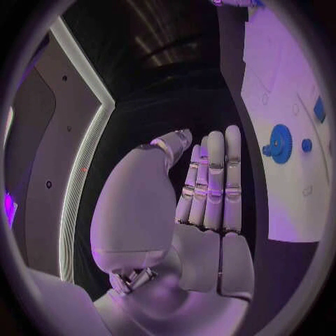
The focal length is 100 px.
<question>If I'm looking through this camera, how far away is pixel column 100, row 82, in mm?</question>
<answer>1183 millimetres</answer>
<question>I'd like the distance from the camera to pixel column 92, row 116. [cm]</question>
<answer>119.1 centimetres</answer>
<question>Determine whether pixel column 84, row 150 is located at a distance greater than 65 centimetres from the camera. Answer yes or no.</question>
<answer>yes</answer>
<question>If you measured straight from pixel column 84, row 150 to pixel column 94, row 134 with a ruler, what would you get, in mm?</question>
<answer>261 millimetres</answer>
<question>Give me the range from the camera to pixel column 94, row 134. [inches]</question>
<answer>48.6 inches</answer>
